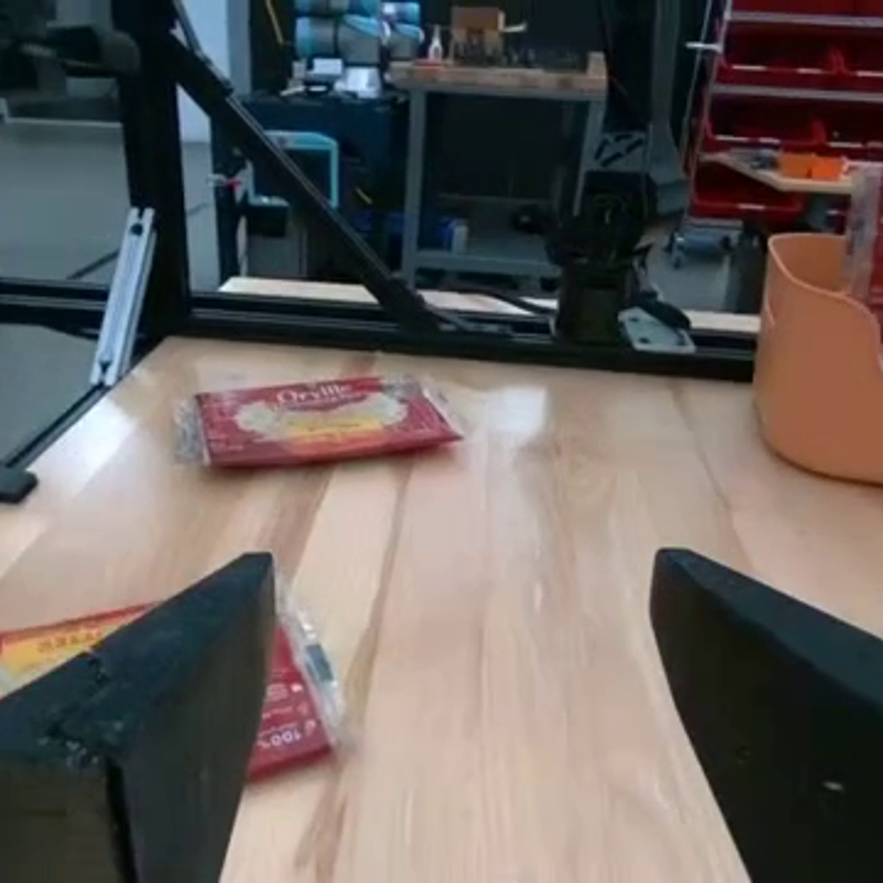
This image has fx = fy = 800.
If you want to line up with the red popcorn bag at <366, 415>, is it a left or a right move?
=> Left.
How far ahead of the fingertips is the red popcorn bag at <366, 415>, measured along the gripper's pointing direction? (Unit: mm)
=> 391 mm.
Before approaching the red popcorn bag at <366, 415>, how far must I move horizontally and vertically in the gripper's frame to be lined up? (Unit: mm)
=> Left: 23 mm; down: 107 mm.
